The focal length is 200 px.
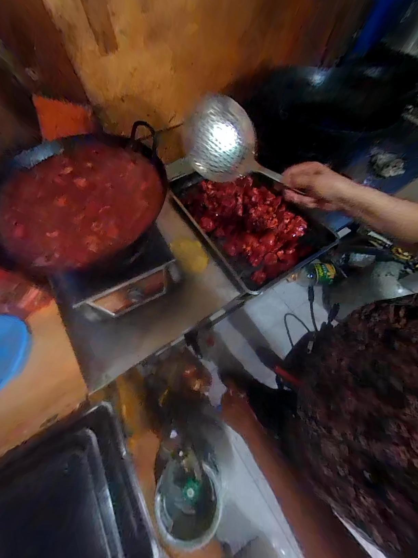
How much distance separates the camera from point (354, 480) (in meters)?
0.192

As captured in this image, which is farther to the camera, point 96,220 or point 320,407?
point 96,220

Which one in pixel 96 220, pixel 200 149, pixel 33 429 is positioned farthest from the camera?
pixel 33 429

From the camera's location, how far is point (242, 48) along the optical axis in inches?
22.09

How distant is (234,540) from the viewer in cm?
93.4

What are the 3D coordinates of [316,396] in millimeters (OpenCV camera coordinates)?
(143, 156, 263)

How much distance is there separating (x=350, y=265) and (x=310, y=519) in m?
1.526

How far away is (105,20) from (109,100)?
17.7 cm

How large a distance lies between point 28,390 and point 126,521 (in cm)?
48.2

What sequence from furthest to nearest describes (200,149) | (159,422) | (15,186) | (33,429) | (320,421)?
(159,422) → (33,429) → (15,186) → (200,149) → (320,421)

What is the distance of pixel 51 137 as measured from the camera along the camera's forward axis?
0.648m

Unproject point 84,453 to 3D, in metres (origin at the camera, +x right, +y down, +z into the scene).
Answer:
(-0.346, 0.485, 0.549)

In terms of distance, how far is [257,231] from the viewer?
2.283ft

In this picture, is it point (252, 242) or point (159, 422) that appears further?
point (159, 422)

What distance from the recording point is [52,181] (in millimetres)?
528

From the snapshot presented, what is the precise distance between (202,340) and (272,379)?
0.504m

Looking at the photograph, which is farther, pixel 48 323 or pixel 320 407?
pixel 48 323

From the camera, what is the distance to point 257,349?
132.2 centimetres

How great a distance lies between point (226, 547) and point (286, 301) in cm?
131.3

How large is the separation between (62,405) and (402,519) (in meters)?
0.826

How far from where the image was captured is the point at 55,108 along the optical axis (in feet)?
1.945

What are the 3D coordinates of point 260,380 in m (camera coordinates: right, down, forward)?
(0.326, 0.645, 1.252)

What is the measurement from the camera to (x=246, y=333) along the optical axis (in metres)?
1.352
